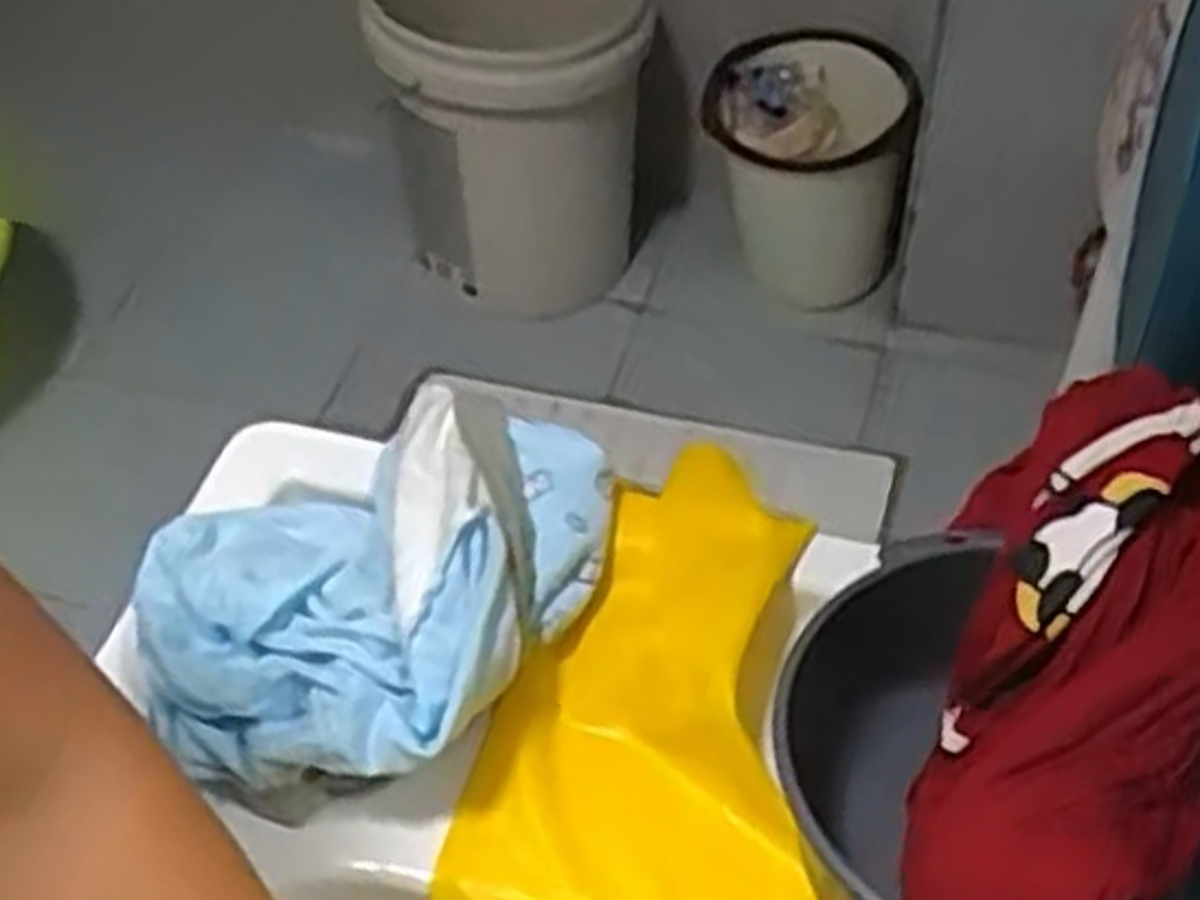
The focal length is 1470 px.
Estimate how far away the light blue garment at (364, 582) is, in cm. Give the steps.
Edge pixels: (136, 706), (608, 465)
Actual span ≈ 18.7 cm
Span in pixels = √((608 − 136)² + (706 − 465)²) = 530 px
Depth = focal length × actual span ÷ span in pixels = 1470 × 18.7 ÷ 530 = 51.9 cm
